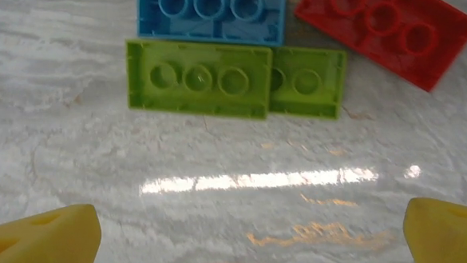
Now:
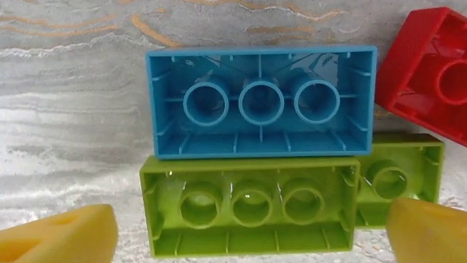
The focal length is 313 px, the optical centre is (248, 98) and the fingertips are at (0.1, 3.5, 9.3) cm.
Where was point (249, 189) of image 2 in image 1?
[196, 64]
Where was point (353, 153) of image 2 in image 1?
[267, 43]
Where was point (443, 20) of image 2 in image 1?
out of view
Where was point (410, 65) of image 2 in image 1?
out of view
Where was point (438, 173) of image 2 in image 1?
[341, 76]
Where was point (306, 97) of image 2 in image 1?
[246, 8]
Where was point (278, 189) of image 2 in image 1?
[217, 68]
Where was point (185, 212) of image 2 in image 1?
[153, 78]
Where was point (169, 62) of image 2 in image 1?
out of view
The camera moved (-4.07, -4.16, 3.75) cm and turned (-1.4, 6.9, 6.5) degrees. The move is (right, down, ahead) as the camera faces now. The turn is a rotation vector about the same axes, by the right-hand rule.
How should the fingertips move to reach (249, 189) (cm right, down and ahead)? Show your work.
Match in image 1: (196, 64)
Lens distortion: small
With the camera's turn undone = (196, 64) rotated by (1.4, -6.9, -6.5) degrees = (152, 64)
Parallax in y = 64 - 189 = -125 px
Pixels from centre = 64 - 98 = -34 px
Depth = (focal length * move down - pixels from centre * move ahead) / parallax = (313 * (-4.16) - (-34) * 3.75) / (-125) = (-1302.08 - (-127.5)) / (-125) = -1174.58 / (-125) = 9.4 cm
Right of the camera = (x - centre x) * depth / focal length = (249 - 248) * 9.4 / 313 = 0.0 cm
Down from the camera = (y - centre y) * depth / focal length = (189 - 98) * 9.4 / 313 = 2.7 cm
From the fingertips = (right, down, depth) - fingertips = (0.0, 2.7, 9.4) - (0.1, 3.5, 9.3) = (-0.1, -0.8, 0.1) cm
Would closing now pinch that exact spot? yes
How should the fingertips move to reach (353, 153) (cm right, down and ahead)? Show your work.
Match in image 1: (267, 43)
Lens distortion: small
With the camera's turn undone = (267, 43) rotated by (1.4, -6.9, -6.5) degrees = (223, 35)
Parallax in x = 223 - 353 = -130 px
Pixels from centre = 223 - 248 = -25 px
Depth = (focal length * move right - pixels from centre * move ahead) / parallax = (313 * (-4.07) - (-25) * 3.75) / (-130) = (-1273.91 - (-93.75)) / (-130) = -1180.16 / (-130) = 9.1 cm
Right of the camera = (x - centre x) * depth / focal length = (353 - 248) * 9.1 / 313 = 3.1 cm
Down from the camera = (y - centre y) * depth / focal length = (153 - 98) * 9.1 / 313 = 1.6 cm
From the fingertips = (right, down, depth) - fingertips = (3.1, 1.6, 9.1) - (0.1, 3.5, 9.3) = (3.0, -1.9, -0.2) cm
Would closing now pinch that exact spot? maybe
